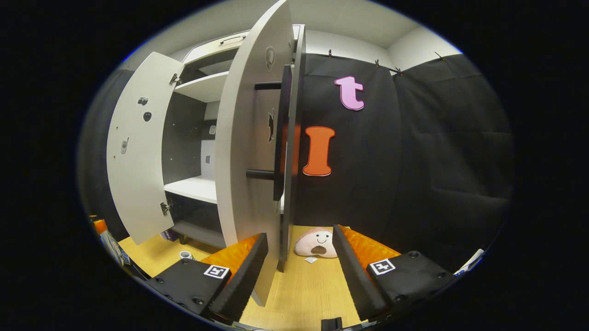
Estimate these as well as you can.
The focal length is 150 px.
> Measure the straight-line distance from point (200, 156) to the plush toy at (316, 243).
76.8 cm
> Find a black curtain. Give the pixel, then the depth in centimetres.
(414, 161), 69.9 cm
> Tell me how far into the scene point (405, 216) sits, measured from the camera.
71.4 cm
